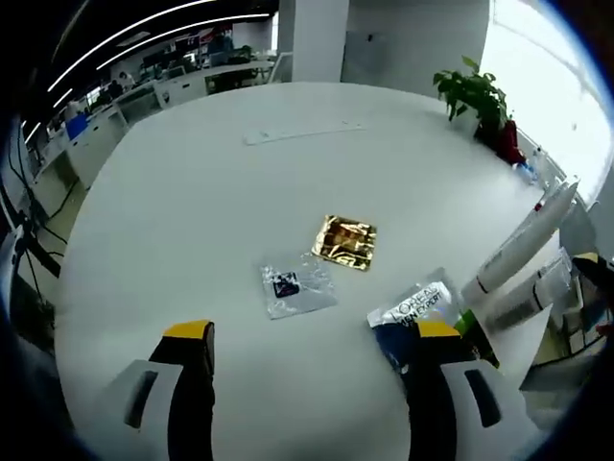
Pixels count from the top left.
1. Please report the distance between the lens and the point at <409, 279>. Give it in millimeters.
194
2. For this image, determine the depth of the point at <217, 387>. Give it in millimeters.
118
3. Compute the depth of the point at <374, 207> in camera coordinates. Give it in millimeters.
257
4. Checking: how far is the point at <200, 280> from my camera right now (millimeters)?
179
